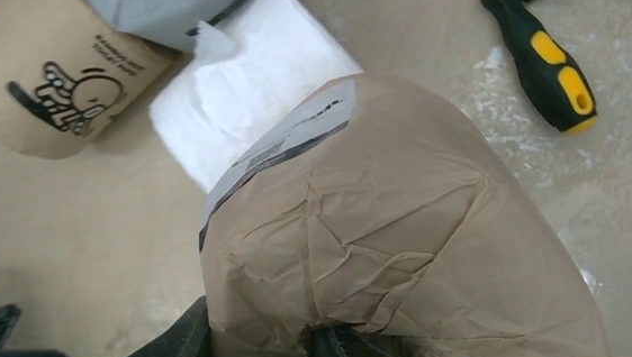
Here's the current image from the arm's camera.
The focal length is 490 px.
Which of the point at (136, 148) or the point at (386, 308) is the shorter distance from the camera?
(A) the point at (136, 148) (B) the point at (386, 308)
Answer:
B
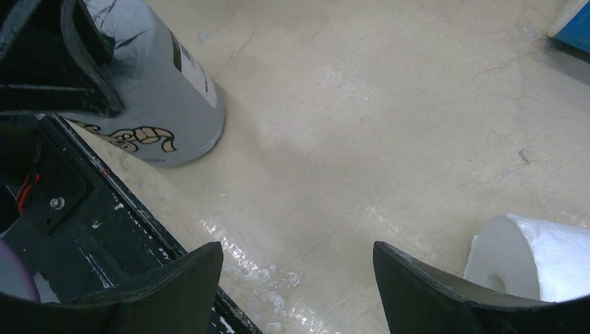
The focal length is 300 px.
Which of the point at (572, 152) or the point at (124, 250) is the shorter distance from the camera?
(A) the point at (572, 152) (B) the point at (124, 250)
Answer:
A
